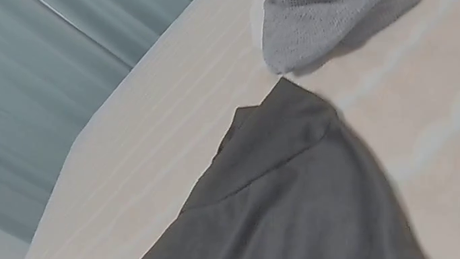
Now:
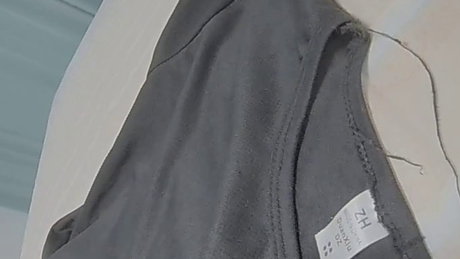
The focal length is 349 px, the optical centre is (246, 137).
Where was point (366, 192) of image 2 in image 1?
out of view
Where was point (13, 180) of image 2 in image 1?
[16, 208]
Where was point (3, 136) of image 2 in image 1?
[15, 162]
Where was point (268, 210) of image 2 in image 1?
out of view
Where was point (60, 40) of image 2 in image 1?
[91, 83]
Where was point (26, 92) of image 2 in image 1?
[47, 126]
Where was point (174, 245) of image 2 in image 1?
out of view
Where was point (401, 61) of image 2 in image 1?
out of view
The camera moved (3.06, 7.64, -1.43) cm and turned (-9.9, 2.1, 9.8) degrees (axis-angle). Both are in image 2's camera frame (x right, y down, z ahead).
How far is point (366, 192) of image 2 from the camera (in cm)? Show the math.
Match in image 1: out of view, so can't triangulate
Estimated depth: about 13.2 cm
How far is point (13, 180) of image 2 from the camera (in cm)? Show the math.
Match in image 1: (16, 208)
Lens distortion: too large to triangulate
Estimated depth: about 208.0 cm
